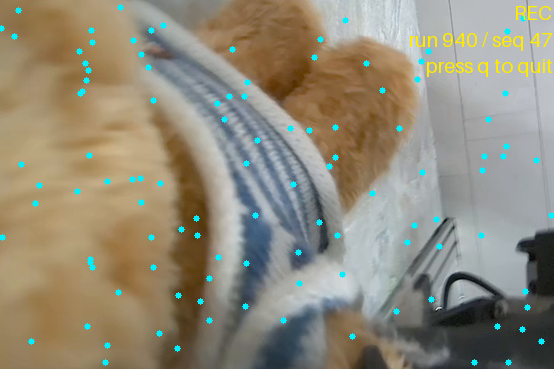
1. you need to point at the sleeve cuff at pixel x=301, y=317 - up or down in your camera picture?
up
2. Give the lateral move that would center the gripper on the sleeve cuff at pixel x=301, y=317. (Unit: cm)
0.4 cm left
